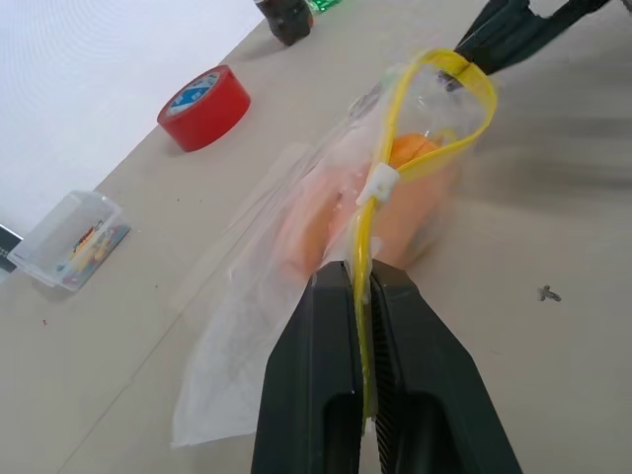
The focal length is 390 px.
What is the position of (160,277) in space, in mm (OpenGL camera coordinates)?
(-132, -31, -328)

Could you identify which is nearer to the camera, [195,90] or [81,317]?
[81,317]

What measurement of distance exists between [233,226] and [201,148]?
197 millimetres

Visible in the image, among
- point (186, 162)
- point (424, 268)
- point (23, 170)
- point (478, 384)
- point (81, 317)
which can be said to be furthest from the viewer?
point (23, 170)

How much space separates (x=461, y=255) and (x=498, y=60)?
0.094 m

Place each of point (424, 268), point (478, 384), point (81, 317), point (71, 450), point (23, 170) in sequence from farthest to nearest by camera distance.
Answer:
point (23, 170) → point (81, 317) → point (71, 450) → point (424, 268) → point (478, 384)

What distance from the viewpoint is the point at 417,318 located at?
0.231ft

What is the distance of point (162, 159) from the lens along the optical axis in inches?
20.52

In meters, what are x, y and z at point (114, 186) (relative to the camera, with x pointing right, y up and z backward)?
(-0.287, 0.078, -0.549)

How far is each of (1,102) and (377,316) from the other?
799 millimetres

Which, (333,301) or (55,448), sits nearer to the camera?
(333,301)

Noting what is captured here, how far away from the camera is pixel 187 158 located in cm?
47.9

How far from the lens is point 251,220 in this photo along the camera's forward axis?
0.313m

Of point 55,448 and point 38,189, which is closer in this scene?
point 55,448

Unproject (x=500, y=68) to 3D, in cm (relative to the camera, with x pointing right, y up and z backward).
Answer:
(8.9, 8.4, -18.7)

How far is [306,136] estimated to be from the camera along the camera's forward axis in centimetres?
35.6

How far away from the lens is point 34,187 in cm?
68.3

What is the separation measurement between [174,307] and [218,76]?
30.6 centimetres

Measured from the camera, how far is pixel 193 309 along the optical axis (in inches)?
10.92

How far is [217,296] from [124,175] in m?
0.372

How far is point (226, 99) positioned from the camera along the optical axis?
46.2 centimetres

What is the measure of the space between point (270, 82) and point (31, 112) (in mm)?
449

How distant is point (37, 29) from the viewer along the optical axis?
0.621 m
